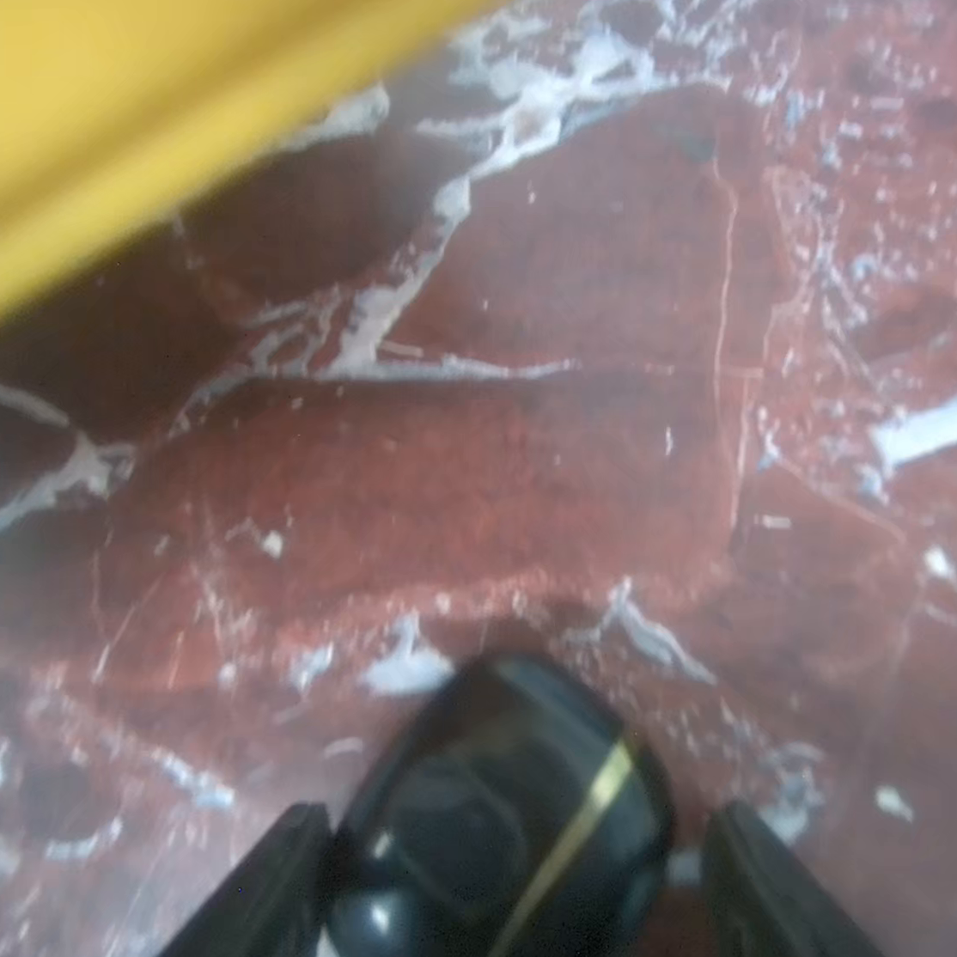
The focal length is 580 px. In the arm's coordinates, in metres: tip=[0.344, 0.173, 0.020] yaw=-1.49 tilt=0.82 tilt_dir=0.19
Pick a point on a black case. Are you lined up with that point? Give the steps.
Black case: at (488, 850)
Where the gripper would land if lowered vertically: (515, 832)
Gap right in the image ≈ -0.002 m
Gap up in the image ≈ -0.001 m
Image right, in the arm's axes = (cos(yaw), sin(yaw)) = (cos(-1.49), sin(-1.49)) = (0.081, -0.997)
Image up, in the arm's axes = (-sin(yaw), cos(yaw)) = (0.997, 0.081)
Move = gap right × image right + gap up × image up = -0.002 × (0.081, -0.997) + (-0.001) × (0.997, 0.081) = (-0.001, 0.002) m
Goal = tip + move = (0.344, 0.173) + (-0.001, 0.002) = (0.343, 0.175) m
Length of the move = √((-0.001)² + 0.002²) = 0.002 m
Lined up (within 0.02 m)? 0.002 < 0.02, so yes
